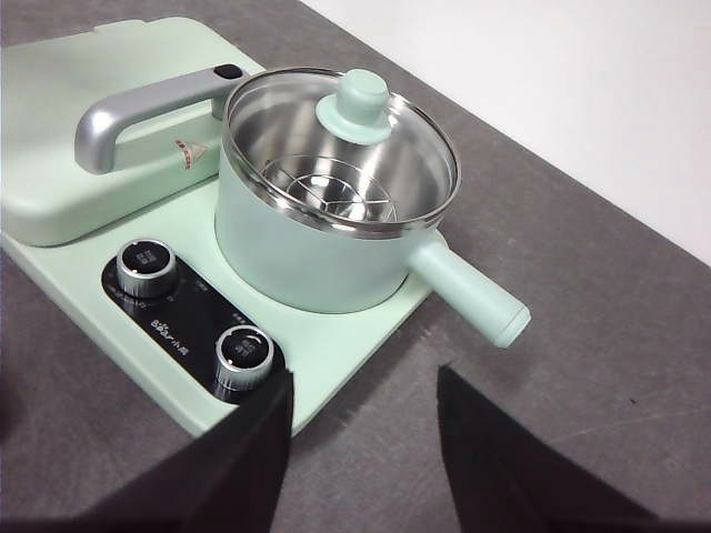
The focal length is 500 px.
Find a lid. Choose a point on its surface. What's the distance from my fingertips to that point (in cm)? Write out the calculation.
Where the fingertips would meet: at (368, 385), depth ≈ 12.3 cm
Lid: at (357, 123), depth ≈ 30.4 cm
Forward = object depth − fingertip depth = 30.4 − 12.3 = 18.1 cm
Right of the fingertips ≈ -0.5 cm
Down from the fingertips ≈ -11.5 cm
Distance = √(forward² + right² + down²) = √(18.1² + (-0.5)² + (-11.5)²) = 21.5 cm
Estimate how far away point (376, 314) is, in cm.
35.8
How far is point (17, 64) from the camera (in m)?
0.372
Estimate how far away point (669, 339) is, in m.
0.519
